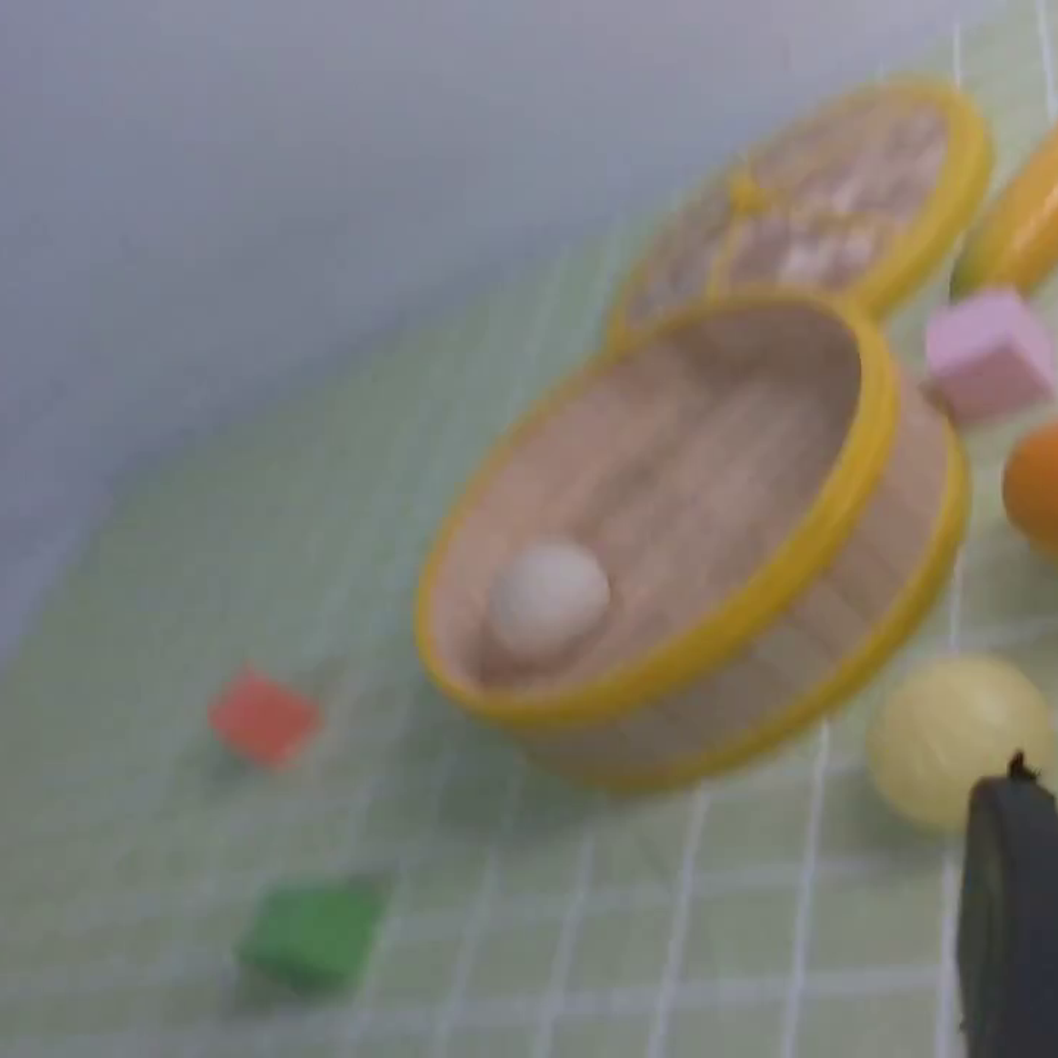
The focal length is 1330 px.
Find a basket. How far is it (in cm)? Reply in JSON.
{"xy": [741, 457], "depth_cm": 56.3}
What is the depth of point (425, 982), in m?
0.532
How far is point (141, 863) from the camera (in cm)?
71.8
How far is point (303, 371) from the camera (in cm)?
100.4
